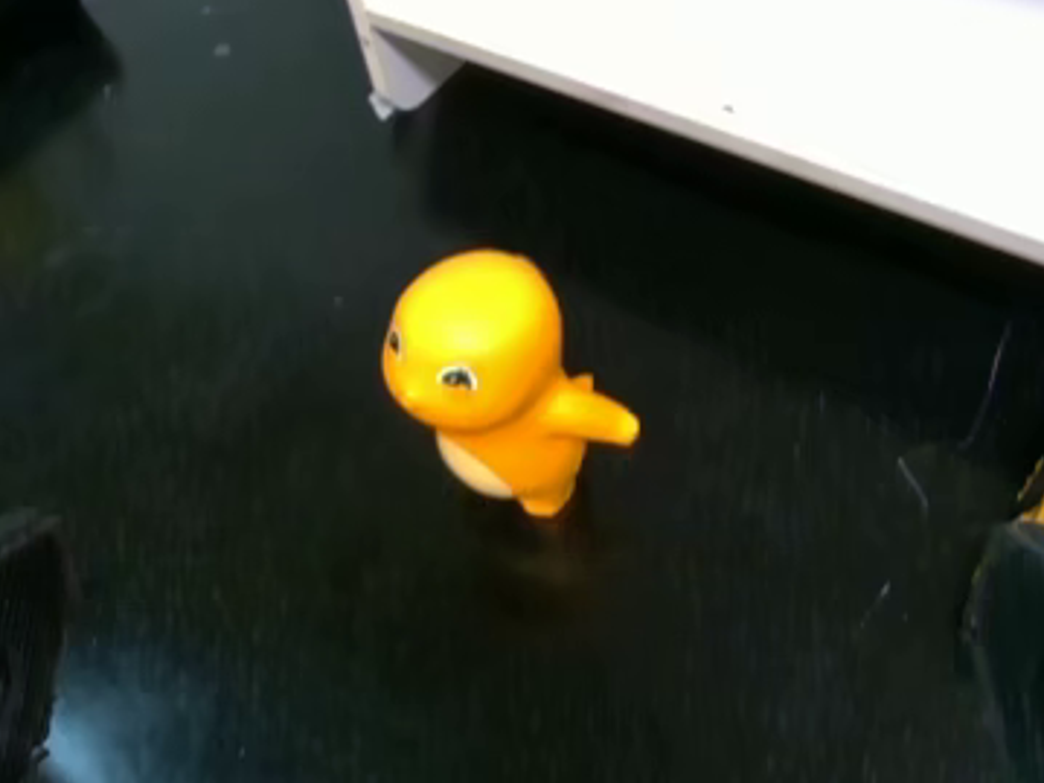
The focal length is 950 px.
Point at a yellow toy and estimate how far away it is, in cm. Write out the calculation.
Location: (478, 382)
Endpoints: (438, 434), (559, 338)
Apparent span = √((559 − 438)² + (434 − 338)²) = 154 px
Actual span ≈ 5.6 cm
Distance = focal length × actual span ÷ apparent span = 950 × 5.6 ÷ 154 = 34.5 cm
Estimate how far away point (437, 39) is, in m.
0.515
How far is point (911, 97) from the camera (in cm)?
42.2
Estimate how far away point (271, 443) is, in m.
0.468
